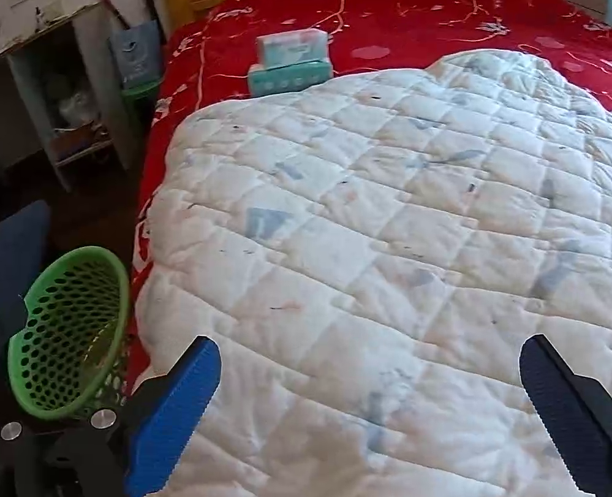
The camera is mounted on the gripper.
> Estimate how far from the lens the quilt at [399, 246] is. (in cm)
34
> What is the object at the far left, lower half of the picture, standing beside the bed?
A green plastic basket
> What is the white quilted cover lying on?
The white quilted cover is lying on a red patterned cloth spread over the bed.
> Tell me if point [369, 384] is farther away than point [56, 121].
no
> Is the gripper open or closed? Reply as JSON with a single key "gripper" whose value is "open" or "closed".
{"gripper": "open"}
